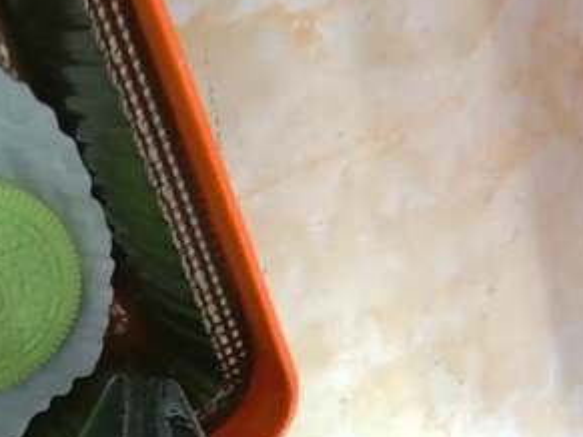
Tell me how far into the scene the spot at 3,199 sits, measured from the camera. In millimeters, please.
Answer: 161 mm
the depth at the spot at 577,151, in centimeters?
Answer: 27.5 cm
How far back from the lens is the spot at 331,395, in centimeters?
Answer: 24.3 cm
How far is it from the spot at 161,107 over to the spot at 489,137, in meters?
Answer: 0.135 m
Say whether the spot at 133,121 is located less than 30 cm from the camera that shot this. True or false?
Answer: True
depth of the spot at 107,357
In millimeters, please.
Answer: 187 mm
